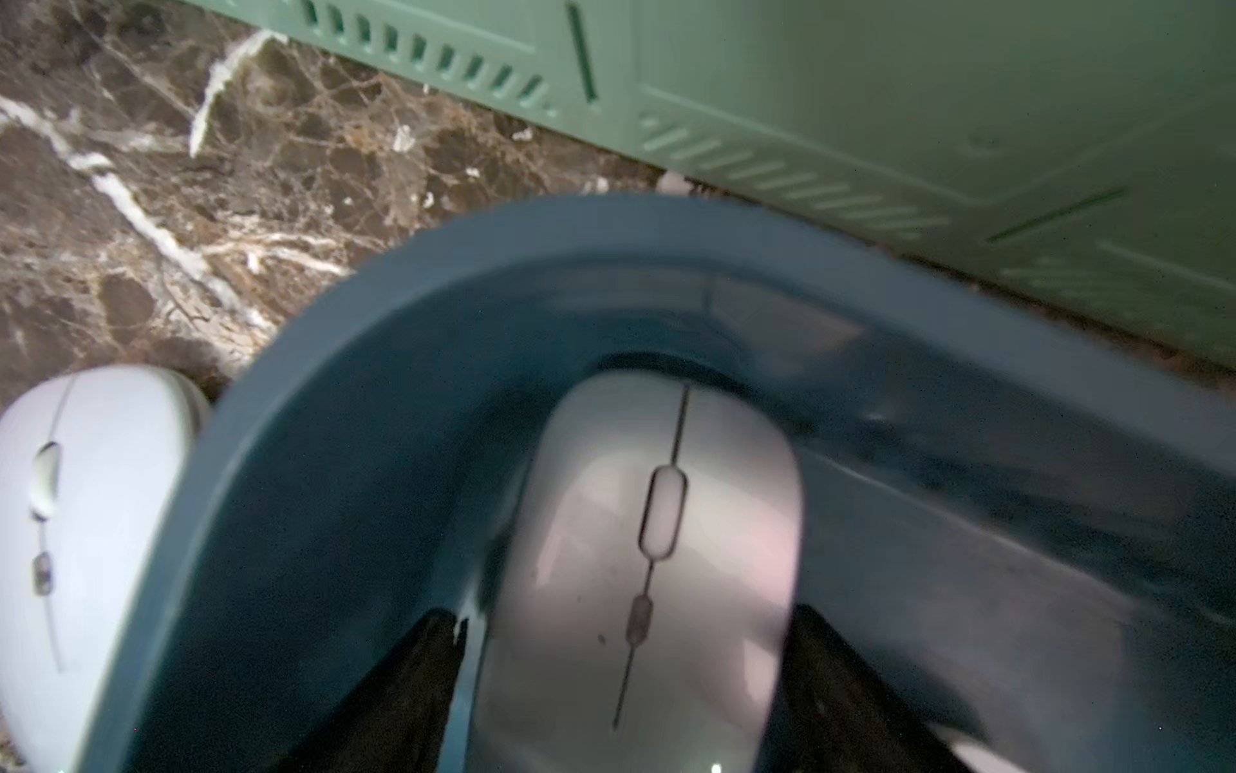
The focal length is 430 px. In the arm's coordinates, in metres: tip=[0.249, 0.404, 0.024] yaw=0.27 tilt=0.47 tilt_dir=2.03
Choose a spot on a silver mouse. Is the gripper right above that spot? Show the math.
Silver mouse: at (642, 535)
Spot straight below the gripper: (616, 635)
Gap right in the picture ≈ 0.007 m
Gap up in the picture ≈ 0.025 m
Picture right, in the arm's axes = (cos(yaw), sin(yaw)) = (cos(0.27), sin(0.27)) = (0.964, 0.267)
Picture up, in the arm's axes = (-sin(yaw), cos(yaw)) = (-0.267, 0.964)
Move = gap right × picture right + gap up × picture up = 0.007 × (0.964, 0.267) + 0.025 × (-0.267, 0.964) = (0.000, 0.026) m
New position = tip + move = (0.249, 0.404) + (0.000, 0.026) = (0.249, 0.430) m
Distance to move = √(0.000² + 0.026²) = 0.026 m
Lined up (within 0.02 m)? 0.026 ≥ 0.02, so no
